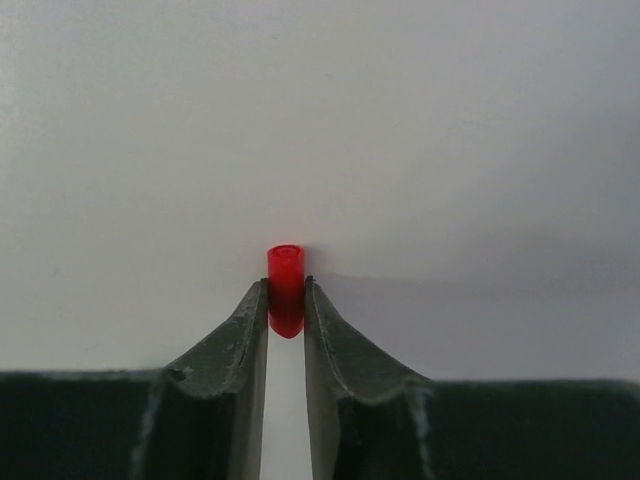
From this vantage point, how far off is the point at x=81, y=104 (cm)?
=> 11.9
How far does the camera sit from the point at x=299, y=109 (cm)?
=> 12.7
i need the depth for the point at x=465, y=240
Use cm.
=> 15.4
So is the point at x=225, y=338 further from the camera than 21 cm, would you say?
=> No
